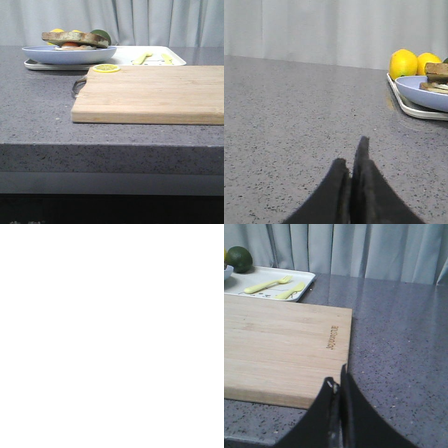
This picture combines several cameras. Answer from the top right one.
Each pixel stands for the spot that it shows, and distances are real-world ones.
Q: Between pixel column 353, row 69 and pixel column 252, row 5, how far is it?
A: 282 mm
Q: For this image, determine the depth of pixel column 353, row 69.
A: 772 mm
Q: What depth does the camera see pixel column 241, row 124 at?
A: 407 mm
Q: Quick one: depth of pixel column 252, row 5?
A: 745 mm
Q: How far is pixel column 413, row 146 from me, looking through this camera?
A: 374 mm
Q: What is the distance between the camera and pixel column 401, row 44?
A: 764 mm
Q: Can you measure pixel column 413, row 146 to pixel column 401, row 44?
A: 449 mm
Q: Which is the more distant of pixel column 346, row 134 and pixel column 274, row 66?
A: pixel column 274, row 66
